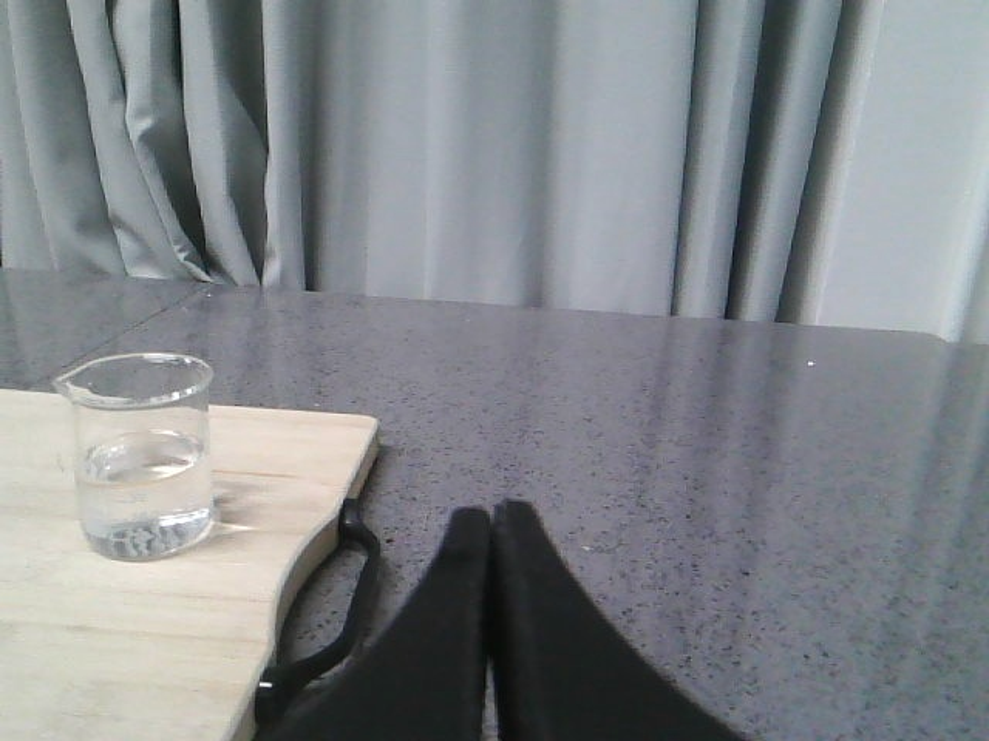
Looking through the gripper camera, what's the vertical distance between the gripper's aim line and the wooden board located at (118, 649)?
Answer: 8.9 cm down
Tell me how the hand must move, in its own frame, to be at the black handle located at (283, 683).
Answer: 6.3 cm left; 9.7 cm down; 7.7 cm forward
Give me the range from the camera to the wooden board.
Answer: about 22.4 cm
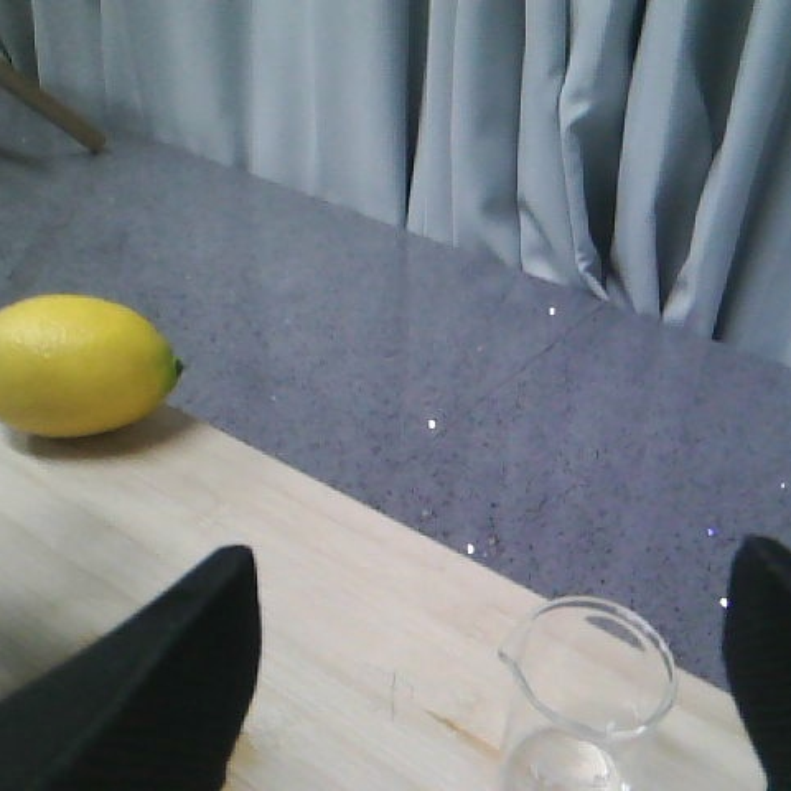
Looking through the gripper camera, what's the vertical distance between the gripper's aim line and the wooden board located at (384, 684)?
Answer: 13.4 cm down
Give me the range from the camera to the wooden board.
Answer: about 29.1 cm
